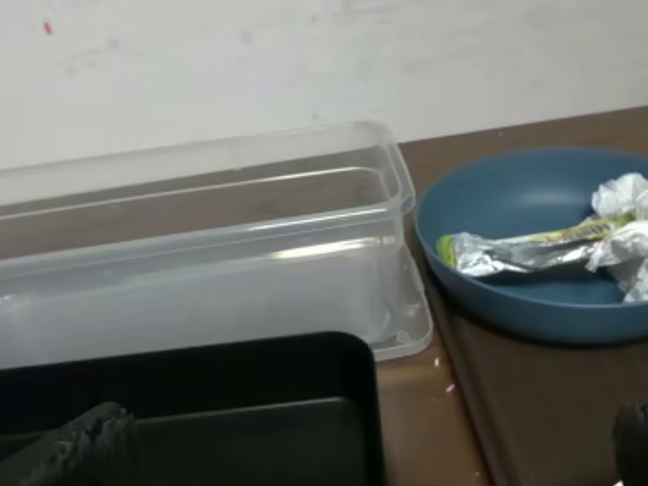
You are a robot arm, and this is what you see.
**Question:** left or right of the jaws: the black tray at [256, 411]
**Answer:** Left

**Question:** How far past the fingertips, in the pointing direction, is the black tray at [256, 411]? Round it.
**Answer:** 17 centimetres

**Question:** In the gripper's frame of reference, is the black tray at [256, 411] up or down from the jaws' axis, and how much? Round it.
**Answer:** 16 centimetres down

